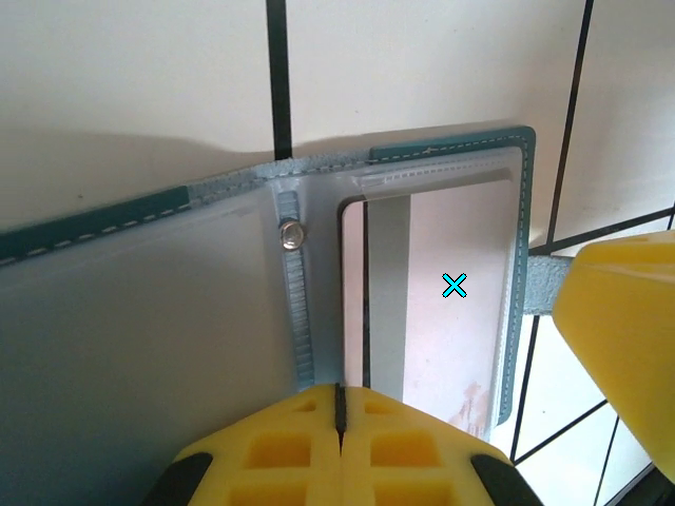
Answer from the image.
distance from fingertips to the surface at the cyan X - 4.1 centimetres
